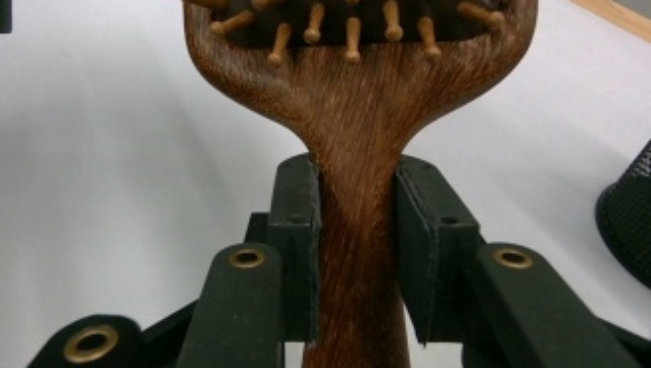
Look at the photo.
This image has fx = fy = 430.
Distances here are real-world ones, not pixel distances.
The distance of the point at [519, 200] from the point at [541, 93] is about 11cm.
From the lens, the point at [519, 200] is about 24cm away.
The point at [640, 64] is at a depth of 34cm.
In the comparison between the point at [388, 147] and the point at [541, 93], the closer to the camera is the point at [388, 147].
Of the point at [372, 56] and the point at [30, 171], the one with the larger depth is the point at [30, 171].
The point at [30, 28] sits 31cm from the camera.
